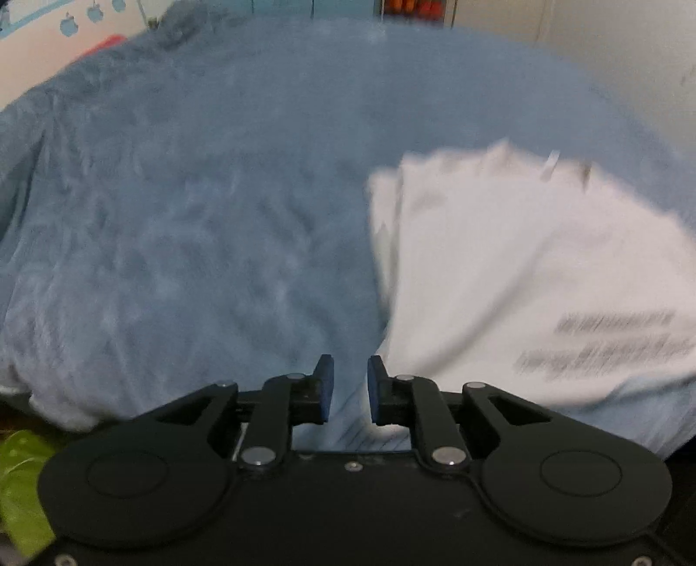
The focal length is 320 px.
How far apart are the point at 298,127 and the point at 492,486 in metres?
0.451

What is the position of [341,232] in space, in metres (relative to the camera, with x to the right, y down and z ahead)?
(-0.013, -0.049, 0.291)

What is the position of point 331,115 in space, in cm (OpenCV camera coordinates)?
(-3.4, -25.0, 42.8)

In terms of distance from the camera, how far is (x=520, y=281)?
0.759 ft

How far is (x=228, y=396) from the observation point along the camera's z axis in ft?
0.282

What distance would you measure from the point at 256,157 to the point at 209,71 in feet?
1.405

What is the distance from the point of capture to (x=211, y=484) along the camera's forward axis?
0.156 feet

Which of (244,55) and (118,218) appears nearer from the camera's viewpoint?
(118,218)

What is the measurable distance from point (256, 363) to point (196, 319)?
0.055 meters

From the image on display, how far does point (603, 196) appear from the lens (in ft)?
0.998

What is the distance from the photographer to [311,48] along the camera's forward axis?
0.624 m

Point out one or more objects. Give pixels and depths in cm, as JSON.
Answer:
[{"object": "white T-shirt", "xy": [535, 279], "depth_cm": 23.4}]

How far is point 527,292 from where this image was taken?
0.751 ft

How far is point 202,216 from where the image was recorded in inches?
11.25

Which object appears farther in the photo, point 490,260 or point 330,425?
point 490,260

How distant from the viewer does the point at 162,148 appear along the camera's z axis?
1.235 feet

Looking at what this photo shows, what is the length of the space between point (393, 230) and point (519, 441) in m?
0.226

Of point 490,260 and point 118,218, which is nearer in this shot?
point 490,260
